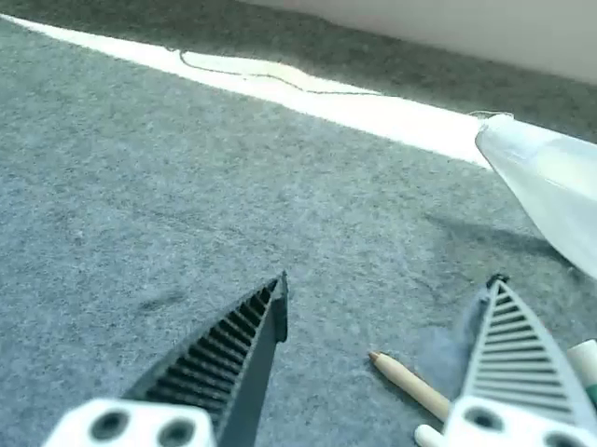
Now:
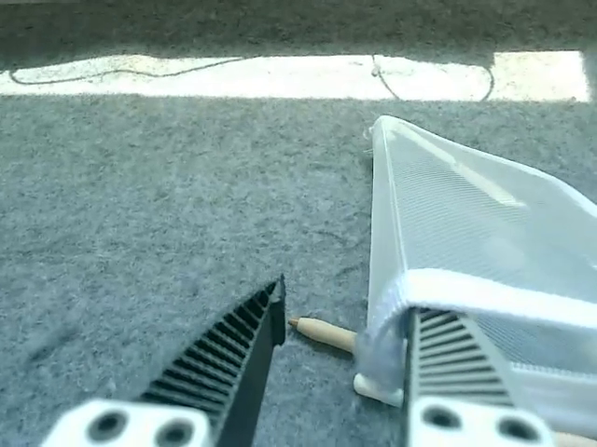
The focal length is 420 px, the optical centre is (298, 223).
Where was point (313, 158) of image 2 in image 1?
[426, 208]
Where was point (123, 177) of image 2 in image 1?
[253, 173]
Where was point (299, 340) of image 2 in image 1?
[374, 374]
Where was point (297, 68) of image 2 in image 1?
[430, 117]
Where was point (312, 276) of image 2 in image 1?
[400, 318]
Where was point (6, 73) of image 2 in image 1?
[177, 52]
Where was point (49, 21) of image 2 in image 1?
[221, 14]
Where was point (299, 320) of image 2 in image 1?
[379, 355]
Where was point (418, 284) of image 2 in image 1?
moved
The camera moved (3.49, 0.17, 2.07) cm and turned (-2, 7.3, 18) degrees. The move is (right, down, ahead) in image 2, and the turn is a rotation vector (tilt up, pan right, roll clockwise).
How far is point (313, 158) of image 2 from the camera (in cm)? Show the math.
In image 1: (426, 208)
Lens distortion: small
With the camera's turn undone = (426, 208) rotated by (2, -7.3, -18) degrees = (358, 164)
Parallax in x = 358 − 313 = 45 px
Pixels from centre = 358 − 298 = 60 px
Depth = (focal length × move right − pixels from centre × move ahead) / parallax = (420 × 3.49 − 60 × 2.07) / 45 = (1465.8 − 124.2) / 45 = 1341.6 / 45 = 29.8 cm
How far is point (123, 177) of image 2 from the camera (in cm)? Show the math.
In image 1: (253, 173)
Lens distortion: small
With the camera's turn undone = (253, 173) rotated by (2, -7.3, -18) degrees = (182, 182)
Parallax in x = 182 − 123 = 59 px
Pixels from centre = 182 − 298 = -116 px
Depth = (focal length × move right − pixels from centre × move ahead) / parallax = (420 × 3.49 − (-116) × 2.07) / 59 = (1465.8 − (-240.12)) / 59 = 1705.92 / 59 = 28.9 cm
